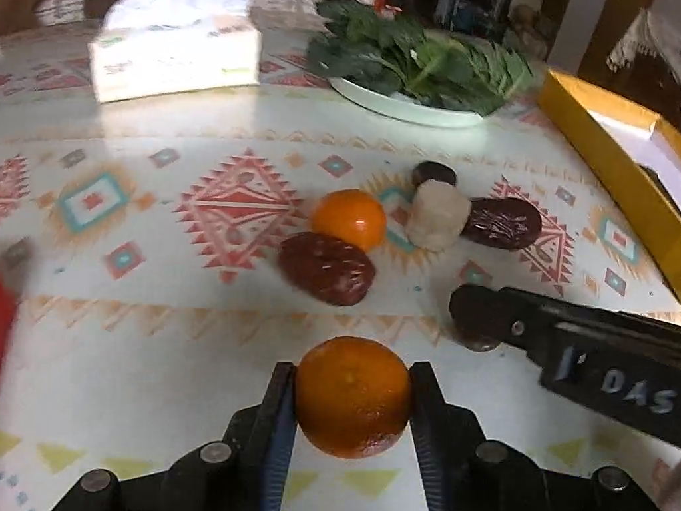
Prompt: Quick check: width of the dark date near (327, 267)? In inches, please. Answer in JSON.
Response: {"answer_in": 1.1}

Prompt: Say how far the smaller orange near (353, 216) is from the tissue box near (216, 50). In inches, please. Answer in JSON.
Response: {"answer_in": 8.1}

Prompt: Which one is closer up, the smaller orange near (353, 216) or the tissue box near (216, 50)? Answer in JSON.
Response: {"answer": "smaller orange"}

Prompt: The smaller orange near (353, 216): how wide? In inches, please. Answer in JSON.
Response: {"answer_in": 1.3}

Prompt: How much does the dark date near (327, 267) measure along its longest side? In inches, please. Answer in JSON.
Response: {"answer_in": 1.7}

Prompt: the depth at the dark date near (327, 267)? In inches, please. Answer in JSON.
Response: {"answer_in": 6.8}

